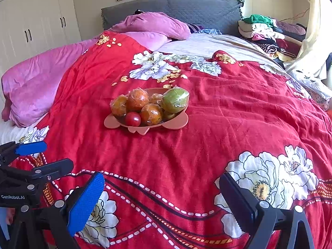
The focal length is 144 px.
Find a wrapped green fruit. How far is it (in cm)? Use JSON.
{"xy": [175, 98], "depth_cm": 23.3}
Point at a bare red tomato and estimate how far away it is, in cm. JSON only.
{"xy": [132, 119], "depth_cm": 24.0}
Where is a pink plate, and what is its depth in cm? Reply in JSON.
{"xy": [177, 123], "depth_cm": 23.1}
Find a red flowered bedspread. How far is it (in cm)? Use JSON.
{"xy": [233, 125], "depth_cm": 21.3}
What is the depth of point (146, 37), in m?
0.628
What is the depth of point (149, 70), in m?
0.421
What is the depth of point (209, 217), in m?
0.139
